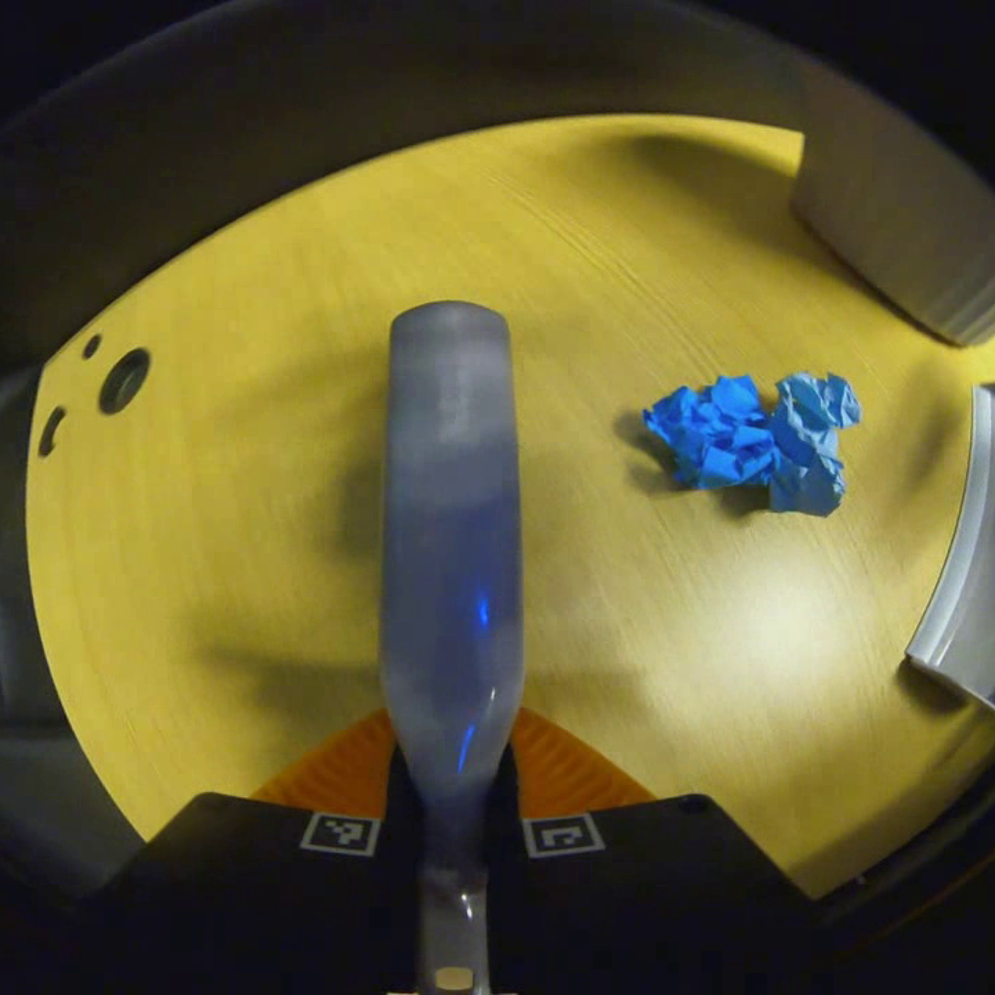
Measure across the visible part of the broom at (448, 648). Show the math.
Actual span ≈ 3.3 cm
Edges: (382, 649), (523, 648)
Apparent span = √((523 - 382)² + (649 - 648)²) = 141 px
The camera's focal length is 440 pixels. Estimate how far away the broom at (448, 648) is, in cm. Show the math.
Distance from the camera = focal length · actual span / apparent span = 440 · 3.3 / 141 = 10.3 cm
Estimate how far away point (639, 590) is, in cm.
13.6
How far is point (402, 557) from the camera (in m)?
0.101
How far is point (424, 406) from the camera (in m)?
0.108
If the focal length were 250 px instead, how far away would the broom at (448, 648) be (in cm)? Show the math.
Distance from the camera = focal length · actual span / apparent span = 250 · 3.3 / 141 = 5.9 cm
